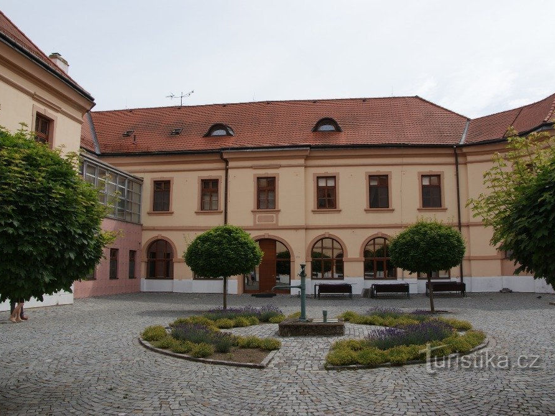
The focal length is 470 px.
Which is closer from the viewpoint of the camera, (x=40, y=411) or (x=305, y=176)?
(x=40, y=411)

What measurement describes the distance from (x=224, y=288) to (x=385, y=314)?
17.3 feet

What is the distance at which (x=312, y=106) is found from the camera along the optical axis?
93.7 ft

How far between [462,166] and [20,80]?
2002 cm

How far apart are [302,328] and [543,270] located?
558cm

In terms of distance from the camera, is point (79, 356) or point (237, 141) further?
point (237, 141)

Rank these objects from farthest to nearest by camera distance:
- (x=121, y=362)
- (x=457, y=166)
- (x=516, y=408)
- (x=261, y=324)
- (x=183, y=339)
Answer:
1. (x=457, y=166)
2. (x=261, y=324)
3. (x=183, y=339)
4. (x=121, y=362)
5. (x=516, y=408)

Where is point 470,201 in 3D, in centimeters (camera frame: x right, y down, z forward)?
(315, -10, 769)

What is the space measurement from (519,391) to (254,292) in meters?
19.2

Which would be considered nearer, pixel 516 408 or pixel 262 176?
pixel 516 408

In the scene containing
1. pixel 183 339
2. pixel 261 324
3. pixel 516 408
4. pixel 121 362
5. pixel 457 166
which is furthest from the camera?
pixel 457 166

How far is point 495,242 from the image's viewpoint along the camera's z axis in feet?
22.0

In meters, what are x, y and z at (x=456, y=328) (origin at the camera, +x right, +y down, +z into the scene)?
(4.14, 2.80, 10.89)

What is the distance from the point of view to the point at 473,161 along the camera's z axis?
24072 millimetres

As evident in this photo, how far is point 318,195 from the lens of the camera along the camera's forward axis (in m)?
24.7

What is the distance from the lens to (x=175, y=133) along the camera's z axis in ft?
90.6

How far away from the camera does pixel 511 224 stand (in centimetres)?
619

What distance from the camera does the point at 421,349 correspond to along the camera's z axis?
311 inches

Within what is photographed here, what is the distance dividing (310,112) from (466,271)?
12.4 metres

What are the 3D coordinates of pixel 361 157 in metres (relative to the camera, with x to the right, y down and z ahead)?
(4.36, -2.66, 24.57)

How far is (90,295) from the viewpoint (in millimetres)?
21049

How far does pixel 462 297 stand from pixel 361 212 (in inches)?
251

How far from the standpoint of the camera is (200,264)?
15.2 m
